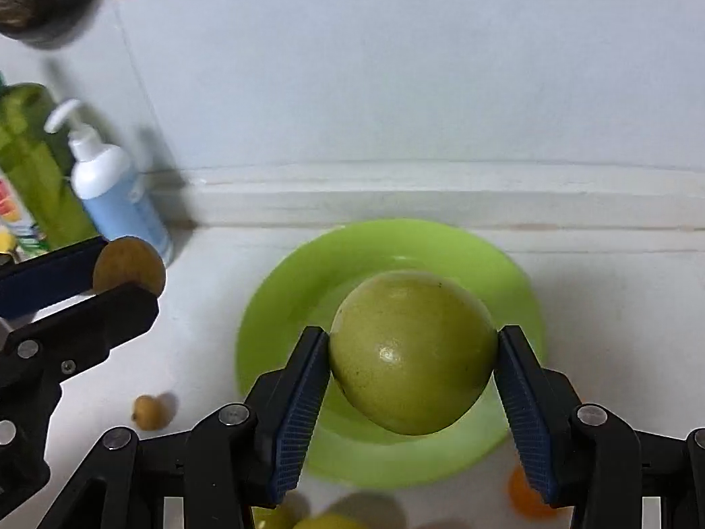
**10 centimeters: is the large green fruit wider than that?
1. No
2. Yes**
1. No

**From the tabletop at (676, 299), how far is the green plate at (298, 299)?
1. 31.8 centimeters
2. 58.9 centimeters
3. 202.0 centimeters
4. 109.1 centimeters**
1. 31.8 centimeters

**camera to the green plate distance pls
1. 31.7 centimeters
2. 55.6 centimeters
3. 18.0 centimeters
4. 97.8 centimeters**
1. 31.7 centimeters

